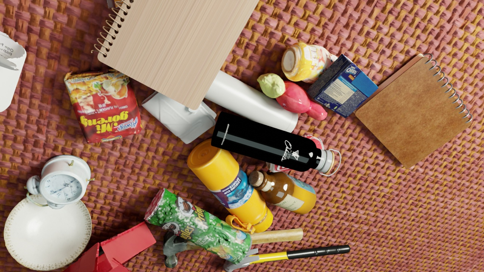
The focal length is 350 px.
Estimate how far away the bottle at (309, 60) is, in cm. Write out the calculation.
Opposite edges: (281, 58), (337, 57)
True size across the line of sight ≈ 9.2 cm
Apparent size = √((337 − 281)² + (58 − 57)²) = 56 px
Distance = focal length × true size / apparent size = 350 × 9.2 / 56 = 57.5 cm
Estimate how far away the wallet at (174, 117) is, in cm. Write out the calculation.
Opposite edges: (155, 91), (202, 133)
True size across the line of sight ≈ 11.1 cm
Apparent size = √((202 − 155)² + (133 − 91)²) = 63 px
Distance = focal length × true size / apparent size = 350 × 11.1 / 63 = 61.7 cm
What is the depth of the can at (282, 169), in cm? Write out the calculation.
Opposite edges: (269, 170), (320, 138)
True size across the line of sight ≈ 11.7 cm
Apparent size = √((320 − 269)² + (170 − 138)²) = 60 px
Distance = focal length × true size / apparent size = 350 × 11.7 / 60 = 68.2 cm
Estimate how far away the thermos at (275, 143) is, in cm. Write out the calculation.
Opposite edges: (214, 127), (339, 165)
True size across the line of sight ≈ 22.7 cm
Apparent size = √((339 − 214)² + (165 − 127)²) = 131 px
Distance = focal length × true size / apparent size = 350 × 22.7 / 131 = 60.6 cm
